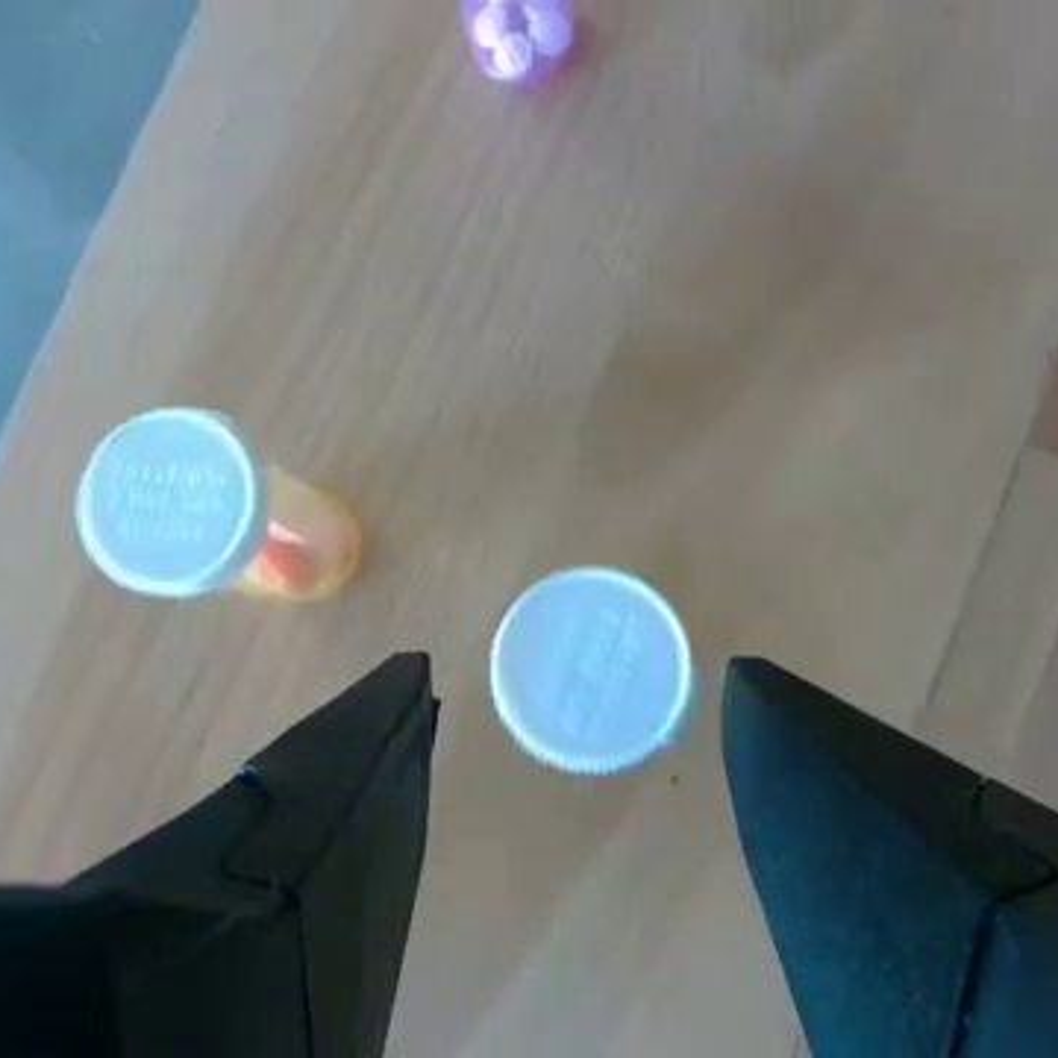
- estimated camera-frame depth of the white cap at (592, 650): 12.4 cm
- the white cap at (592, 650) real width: 2.6 cm
